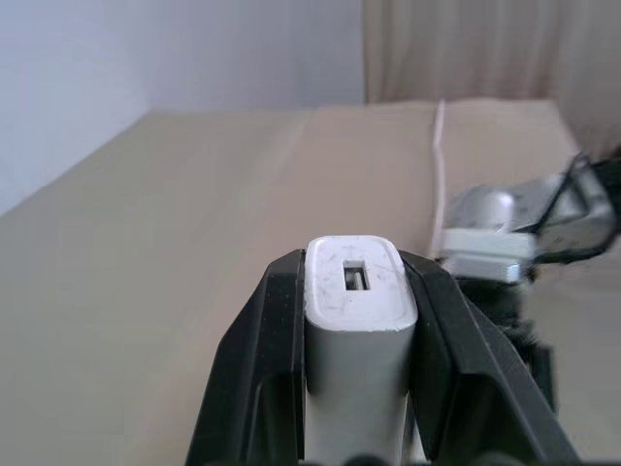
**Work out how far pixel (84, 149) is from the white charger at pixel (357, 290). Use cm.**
76.7 centimetres.

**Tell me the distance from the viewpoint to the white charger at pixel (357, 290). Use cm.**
8.0 centimetres.

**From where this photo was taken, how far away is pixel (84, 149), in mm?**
700 millimetres.

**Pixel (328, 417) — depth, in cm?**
7.9 centimetres.

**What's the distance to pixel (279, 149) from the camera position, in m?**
0.616 metres.

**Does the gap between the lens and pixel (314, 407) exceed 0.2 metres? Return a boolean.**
False

